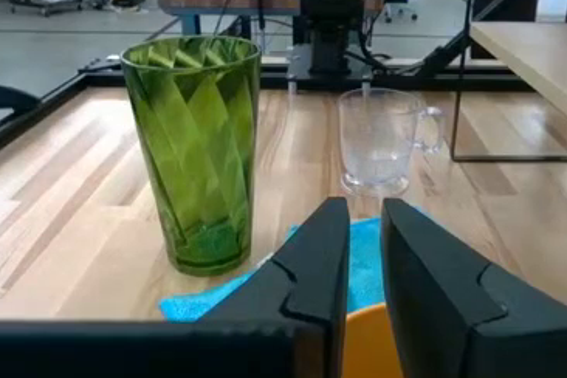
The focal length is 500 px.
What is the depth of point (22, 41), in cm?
393.8
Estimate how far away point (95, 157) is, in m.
0.539
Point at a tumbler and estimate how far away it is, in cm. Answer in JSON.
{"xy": [195, 155], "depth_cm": 32.7}
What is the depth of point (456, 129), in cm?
60.7
